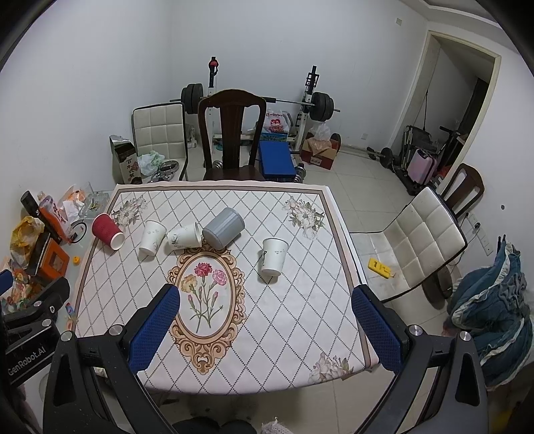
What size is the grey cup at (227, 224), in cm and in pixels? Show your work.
Physical size: about 12.3 cm
Edge pixels: (208, 243), (238, 214)
Size in pixels = sqrt((238 - 208)^2 + (243 - 214)^2) = 42 px
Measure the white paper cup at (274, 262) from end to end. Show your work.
Physical size: about 10.4 cm
Edge pixels: (273, 276), (276, 238)
Size in pixels = sqrt((276 - 273)^2 + (276 - 238)^2) = 38 px
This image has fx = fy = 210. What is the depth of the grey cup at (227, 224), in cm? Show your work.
Distance = focal length * physical size / size in pixels = 210 * 12.3 / 42 = 61.5 cm
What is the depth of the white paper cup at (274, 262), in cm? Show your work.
Distance = focal length * physical size / size in pixels = 210 * 10.4 / 38 = 57.5 cm
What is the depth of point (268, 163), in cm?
180.6
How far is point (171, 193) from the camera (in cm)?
73.1
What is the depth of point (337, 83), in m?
1.929
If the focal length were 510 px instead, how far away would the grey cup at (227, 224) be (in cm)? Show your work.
Distance = focal length * physical size / size in pixels = 510 * 12.3 / 42 = 149.4 cm
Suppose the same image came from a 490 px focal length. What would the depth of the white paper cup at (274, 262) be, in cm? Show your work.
Distance = focal length * physical size / size in pixels = 490 * 10.4 / 38 = 134.1 cm
